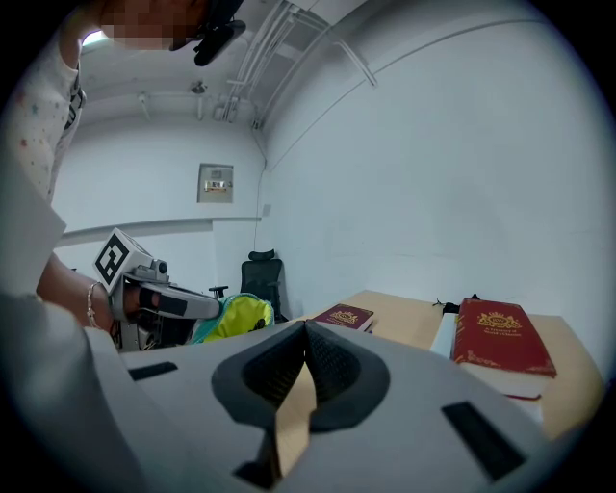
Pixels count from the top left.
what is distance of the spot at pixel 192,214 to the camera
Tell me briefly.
The depth of the spot at pixel 192,214 is 1.44 m.
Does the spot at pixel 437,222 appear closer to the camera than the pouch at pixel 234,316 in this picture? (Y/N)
N
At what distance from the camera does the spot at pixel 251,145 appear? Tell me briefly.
The spot at pixel 251,145 is at a depth of 1.77 m.
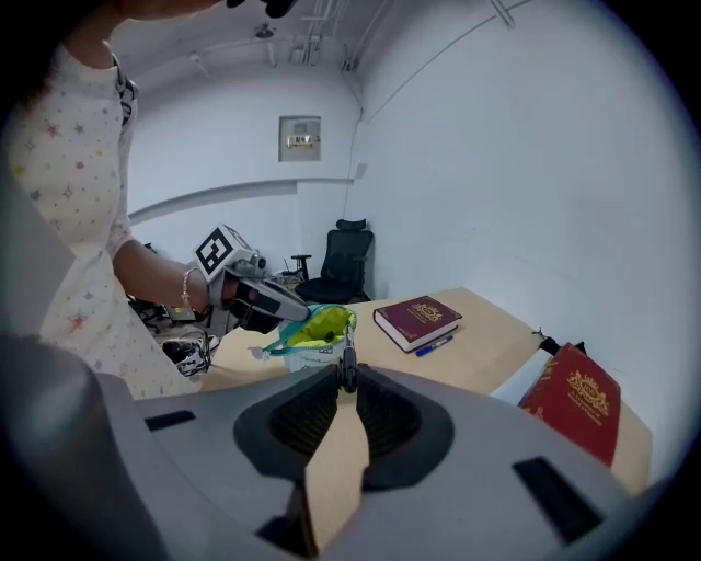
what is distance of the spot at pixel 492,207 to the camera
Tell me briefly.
The depth of the spot at pixel 492,207 is 0.52 m.
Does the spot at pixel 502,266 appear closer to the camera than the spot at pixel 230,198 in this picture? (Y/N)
Y
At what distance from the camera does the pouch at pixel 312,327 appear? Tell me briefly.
The pouch at pixel 312,327 is at a depth of 0.24 m.
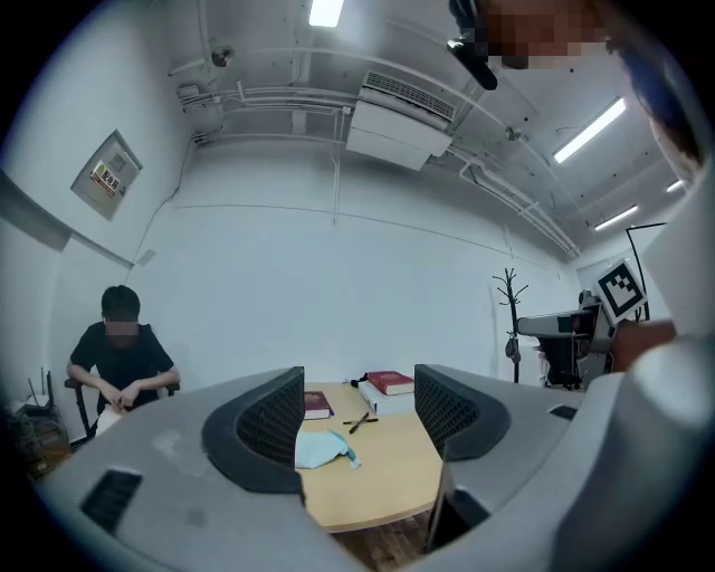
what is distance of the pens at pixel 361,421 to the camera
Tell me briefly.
The depth of the pens at pixel 361,421 is 0.54 m.
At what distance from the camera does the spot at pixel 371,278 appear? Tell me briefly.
The spot at pixel 371,278 is at a depth of 1.33 m.
